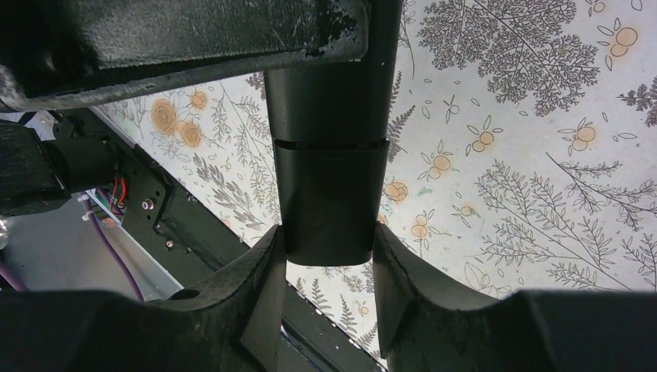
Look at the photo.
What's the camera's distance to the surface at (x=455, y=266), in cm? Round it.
28 cm
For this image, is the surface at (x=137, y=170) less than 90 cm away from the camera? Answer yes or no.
yes
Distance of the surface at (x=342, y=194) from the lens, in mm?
122 mm
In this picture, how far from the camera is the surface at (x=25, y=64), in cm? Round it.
7 cm
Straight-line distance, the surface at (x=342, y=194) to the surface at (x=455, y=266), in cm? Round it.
20 cm
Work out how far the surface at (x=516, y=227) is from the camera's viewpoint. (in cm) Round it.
25 cm
